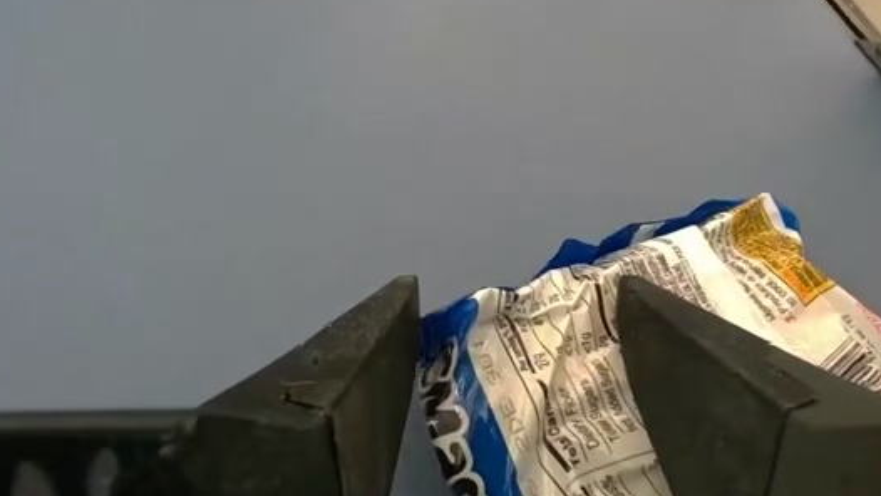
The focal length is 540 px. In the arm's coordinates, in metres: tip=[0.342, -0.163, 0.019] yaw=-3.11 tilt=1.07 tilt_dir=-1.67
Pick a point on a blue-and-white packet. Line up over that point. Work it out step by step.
Blue-and-white packet: at (568, 372)
Spot straight below the gripper: (520, 299)
Error right in the picture ≈ 0.005 m
Error up in the picture ≈ -0.018 m
Picture right, in the arm's axes = (cos(yaw), sin(yaw)) = (cos(-3.11), sin(-3.11)) = (-1.000, -0.032)
Picture up, in the arm's axes = (-sin(yaw), cos(yaw)) = (0.032, -1.000)
Move = error right × picture right + error up × picture up = 0.005 × (-1.000, -0.032) + (-0.018) × (0.032, -1.000) = (-0.006, 0.018) m
Target = tip + move = (0.342, -0.163) + (-0.006, 0.018) = (0.336, -0.145) m
Distance to move = √((-0.006)² + 0.018²) = 0.019 m
Already lined up (within 0.02 m)? 0.019 < 0.02, so yes
